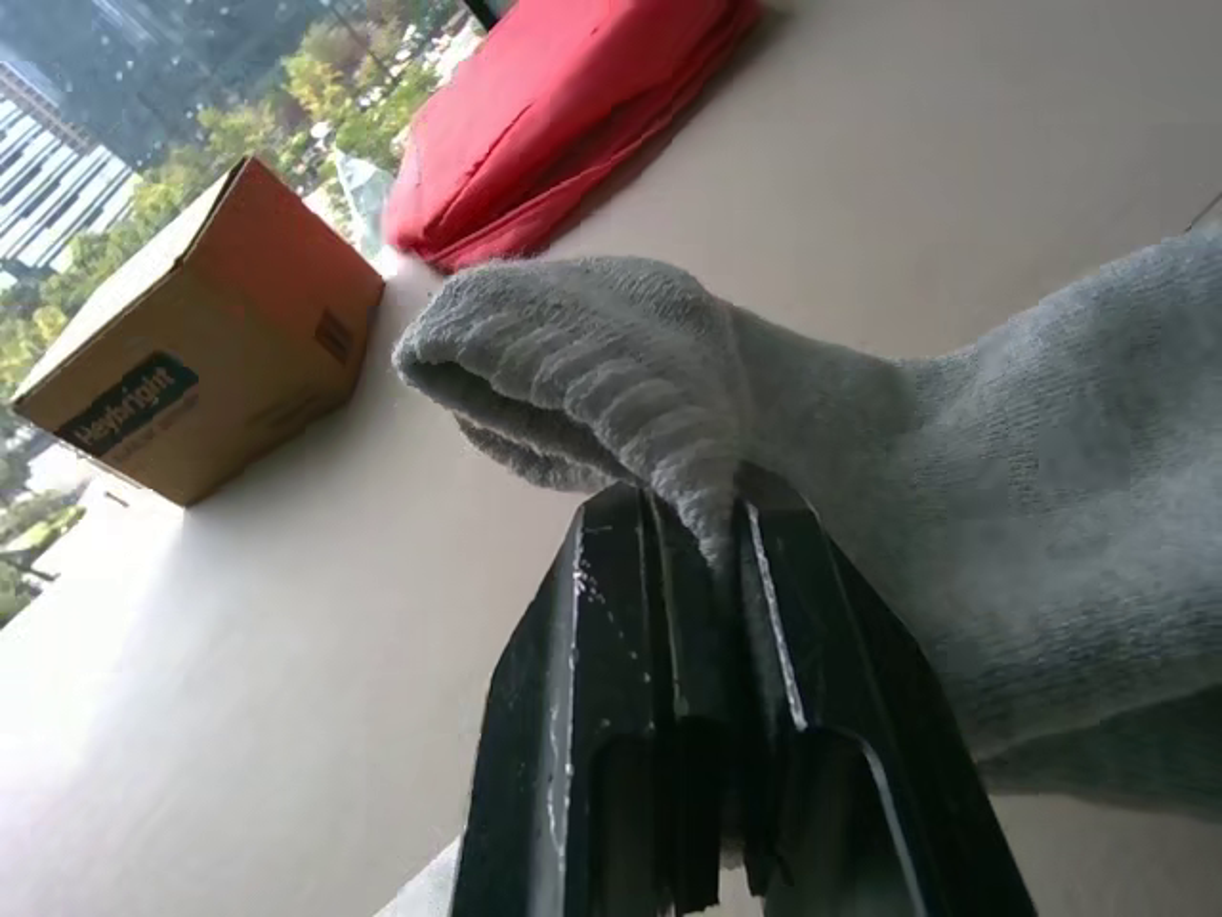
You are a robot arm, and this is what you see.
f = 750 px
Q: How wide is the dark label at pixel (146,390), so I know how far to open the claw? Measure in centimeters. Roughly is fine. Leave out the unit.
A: 2
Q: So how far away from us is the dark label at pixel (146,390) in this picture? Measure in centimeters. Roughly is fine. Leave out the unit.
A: 35
